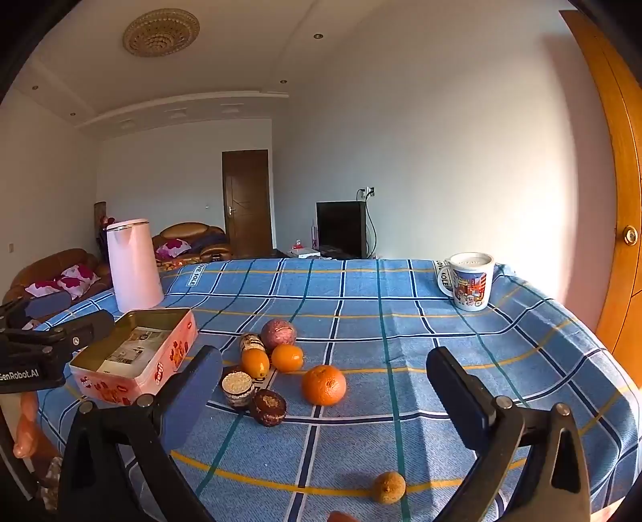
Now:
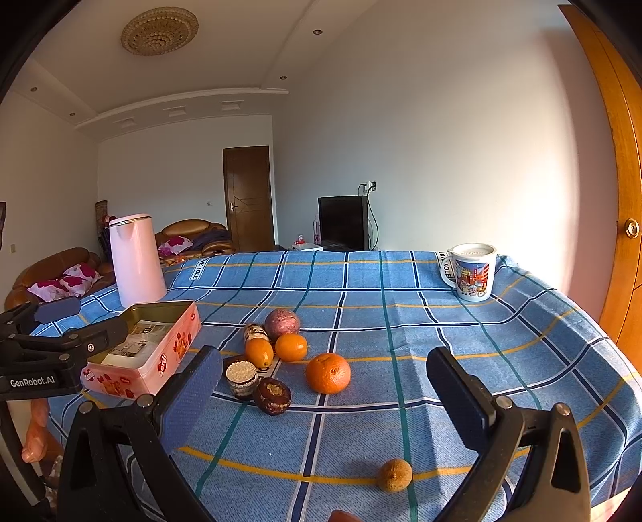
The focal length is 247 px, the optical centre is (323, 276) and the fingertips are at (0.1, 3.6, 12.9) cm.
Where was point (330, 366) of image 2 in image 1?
[326, 378]
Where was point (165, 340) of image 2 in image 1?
[162, 349]
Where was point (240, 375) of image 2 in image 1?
[236, 386]
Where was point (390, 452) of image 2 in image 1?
[384, 465]
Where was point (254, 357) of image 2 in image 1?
[251, 368]
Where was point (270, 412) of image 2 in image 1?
[265, 424]
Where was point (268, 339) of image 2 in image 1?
[264, 350]
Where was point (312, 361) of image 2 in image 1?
[308, 373]
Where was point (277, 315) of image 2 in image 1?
[273, 326]
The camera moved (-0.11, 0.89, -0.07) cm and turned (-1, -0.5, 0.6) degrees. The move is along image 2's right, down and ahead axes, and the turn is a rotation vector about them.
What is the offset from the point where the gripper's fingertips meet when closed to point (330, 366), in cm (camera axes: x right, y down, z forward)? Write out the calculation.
Same point in image 1: (326, 378)
Lens distortion: small
With the camera's turn undone = (326, 378) rotated by (1, 0.5, -0.6) degrees = (329, 373)
Parallax in y = 373 − 366 = 7 px, too small to triangulate
Depth by eye ≈ 23.3 cm
Right of the camera ≈ 0.7 cm
Down from the camera ≈ 8.8 cm
Offset = (right, down, depth) − fingertips = (0.7, 8.8, 23.3) − (0.1, 3.6, 12.9) = (0.6, 5.2, 10.4) cm
Between the fingers? no
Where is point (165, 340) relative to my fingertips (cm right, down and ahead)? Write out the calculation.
Same point in image 1: (162, 349)
Lens distortion: too large to triangulate
Depth by eye ≈ 25.6 cm
Right of the camera ≈ -19.8 cm
Down from the camera ≈ 8.0 cm
Offset = (right, down, depth) − fingertips = (-19.8, 8.0, 25.6) − (0.1, 3.6, 12.9) = (-19.9, 4.4, 12.7) cm
Between the fingers? no
